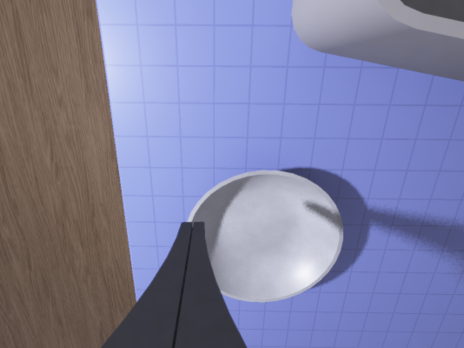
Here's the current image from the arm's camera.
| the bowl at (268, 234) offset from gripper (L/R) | 5.8 centimetres right |
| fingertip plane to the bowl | 6.7 centimetres |
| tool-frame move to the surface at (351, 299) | 14.6 centimetres right, 13.6 centimetres down and 7.0 centimetres forward |
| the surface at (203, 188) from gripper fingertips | 7.4 centimetres |
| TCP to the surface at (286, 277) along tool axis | 5.6 centimetres |
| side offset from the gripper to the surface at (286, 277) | 7.3 centimetres right |
